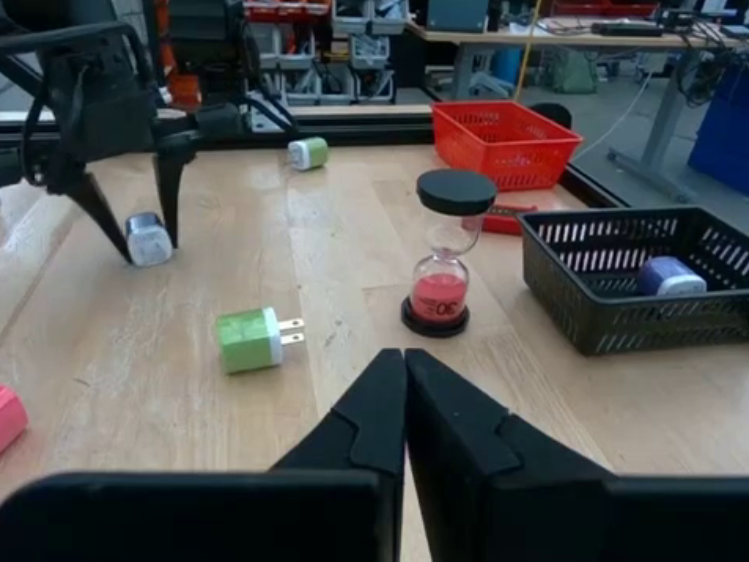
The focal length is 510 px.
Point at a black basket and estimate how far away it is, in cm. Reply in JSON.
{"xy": [589, 247], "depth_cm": 38.4}
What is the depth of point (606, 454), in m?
0.26
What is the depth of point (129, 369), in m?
0.30
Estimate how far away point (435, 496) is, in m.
0.08
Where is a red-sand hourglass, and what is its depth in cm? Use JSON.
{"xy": [455, 192], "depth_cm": 28.7}
